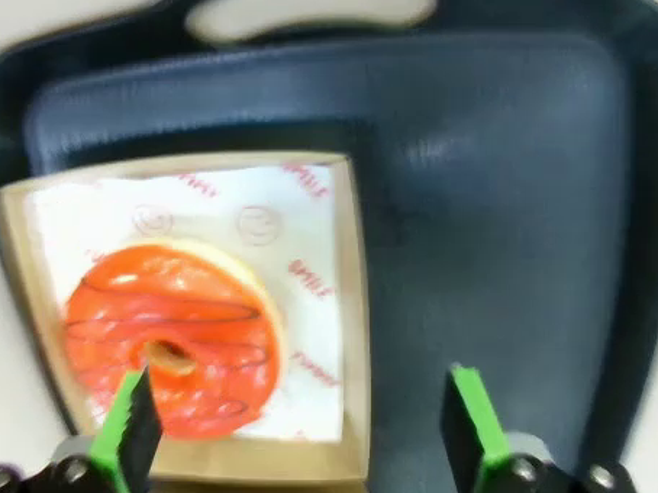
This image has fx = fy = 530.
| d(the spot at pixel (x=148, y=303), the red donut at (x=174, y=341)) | 19 millimetres. |
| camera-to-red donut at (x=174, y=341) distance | 196 millimetres. |
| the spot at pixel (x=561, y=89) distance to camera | 188 millimetres. |
